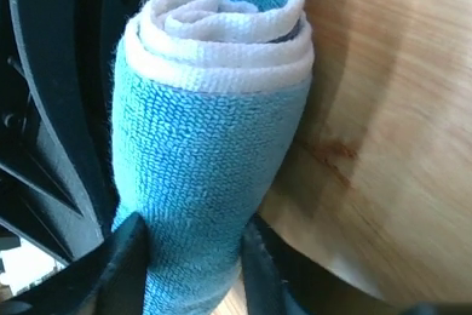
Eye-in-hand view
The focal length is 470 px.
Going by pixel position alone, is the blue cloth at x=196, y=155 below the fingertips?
no
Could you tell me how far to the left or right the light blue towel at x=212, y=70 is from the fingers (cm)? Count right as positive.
0.4
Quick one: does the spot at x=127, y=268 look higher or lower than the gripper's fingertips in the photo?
lower
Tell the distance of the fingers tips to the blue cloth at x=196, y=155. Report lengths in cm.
4.3
